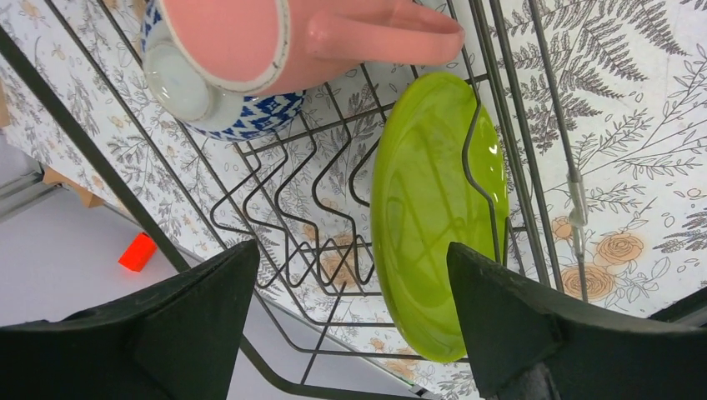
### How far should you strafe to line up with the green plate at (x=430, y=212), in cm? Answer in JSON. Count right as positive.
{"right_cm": 4.1}

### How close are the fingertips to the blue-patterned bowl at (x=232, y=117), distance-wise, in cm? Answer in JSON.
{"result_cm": 13.1}

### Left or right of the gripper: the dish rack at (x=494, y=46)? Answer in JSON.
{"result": "right"}

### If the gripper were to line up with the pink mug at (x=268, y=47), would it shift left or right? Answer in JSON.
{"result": "left"}

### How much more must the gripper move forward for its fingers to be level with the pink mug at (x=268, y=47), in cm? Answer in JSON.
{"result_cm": 3.9}

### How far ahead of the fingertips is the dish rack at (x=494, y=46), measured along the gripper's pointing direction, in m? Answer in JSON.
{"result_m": 0.125}

